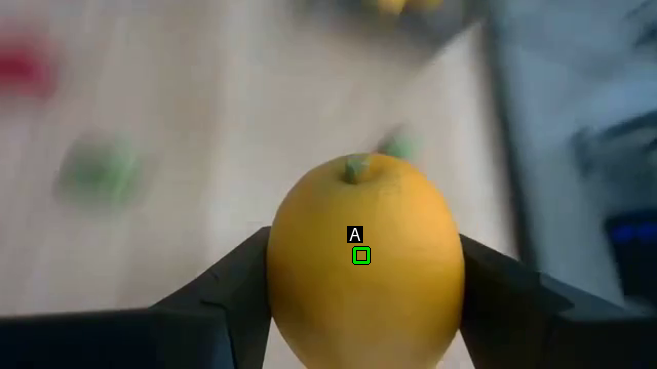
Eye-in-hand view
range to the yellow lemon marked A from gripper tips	36 mm.
